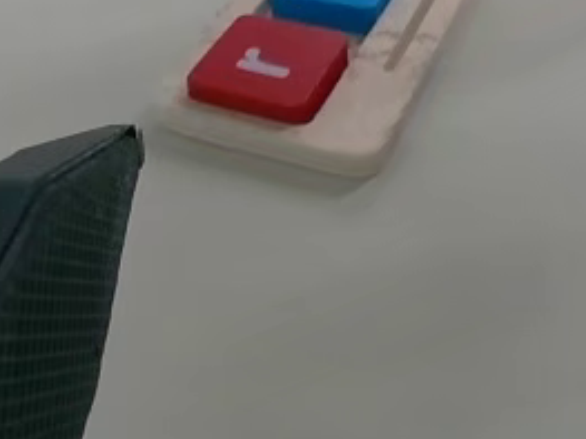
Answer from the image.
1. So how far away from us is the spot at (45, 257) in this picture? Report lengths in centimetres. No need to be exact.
Depth: 8 centimetres.
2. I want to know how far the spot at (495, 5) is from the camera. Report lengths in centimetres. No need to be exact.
26 centimetres or so.
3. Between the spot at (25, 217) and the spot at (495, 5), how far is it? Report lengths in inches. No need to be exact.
8 inches
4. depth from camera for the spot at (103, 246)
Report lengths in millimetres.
The spot at (103, 246) sits about 95 millimetres away.
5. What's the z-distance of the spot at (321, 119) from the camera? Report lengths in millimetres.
That's 220 millimetres.
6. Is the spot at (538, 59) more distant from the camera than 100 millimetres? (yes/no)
yes
